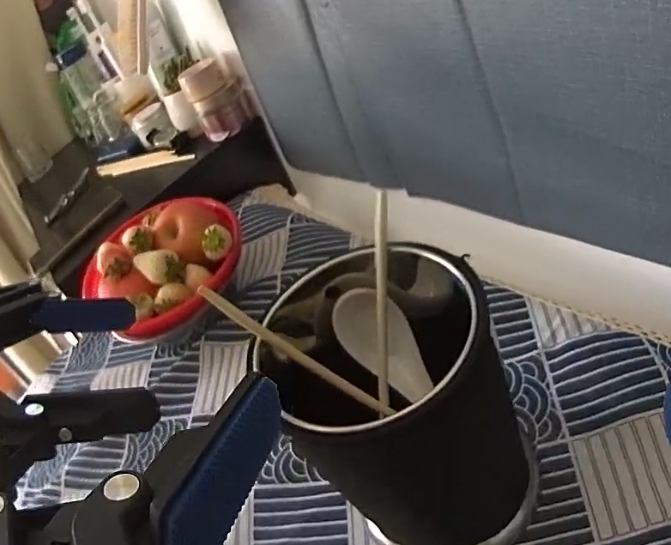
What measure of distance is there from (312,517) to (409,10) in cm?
37.5

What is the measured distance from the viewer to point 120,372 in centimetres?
51.7

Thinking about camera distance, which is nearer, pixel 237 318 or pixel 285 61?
pixel 237 318

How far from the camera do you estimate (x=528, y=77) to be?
0.330 meters

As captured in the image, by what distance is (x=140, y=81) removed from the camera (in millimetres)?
820

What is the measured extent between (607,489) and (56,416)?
0.287m

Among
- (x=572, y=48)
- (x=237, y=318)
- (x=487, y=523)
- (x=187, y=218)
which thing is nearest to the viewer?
(x=237, y=318)

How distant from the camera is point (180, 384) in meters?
0.475

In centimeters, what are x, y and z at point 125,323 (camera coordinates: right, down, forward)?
(-11.8, 2.9, 27.8)

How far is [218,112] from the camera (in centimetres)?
67.2

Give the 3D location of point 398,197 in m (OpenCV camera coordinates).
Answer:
(0.067, -0.080, 0.564)

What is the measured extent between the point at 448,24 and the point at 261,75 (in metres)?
0.325

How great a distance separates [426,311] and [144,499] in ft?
0.628

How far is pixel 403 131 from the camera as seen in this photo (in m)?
0.482

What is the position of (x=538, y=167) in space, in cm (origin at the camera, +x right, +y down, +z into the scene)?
(15.7, -8.2, 38.6)

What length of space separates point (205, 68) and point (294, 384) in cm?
53.2

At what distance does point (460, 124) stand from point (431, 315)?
22.5 cm

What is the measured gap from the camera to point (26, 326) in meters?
0.248

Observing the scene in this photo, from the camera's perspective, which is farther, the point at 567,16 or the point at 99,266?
the point at 99,266

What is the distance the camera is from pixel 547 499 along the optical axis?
28.1 cm

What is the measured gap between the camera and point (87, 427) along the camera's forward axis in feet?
0.564

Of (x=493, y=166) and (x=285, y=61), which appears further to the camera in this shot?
(x=285, y=61)

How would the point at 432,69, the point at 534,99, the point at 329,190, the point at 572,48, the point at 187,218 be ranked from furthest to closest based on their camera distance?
the point at 329,190 > the point at 187,218 > the point at 432,69 > the point at 534,99 > the point at 572,48
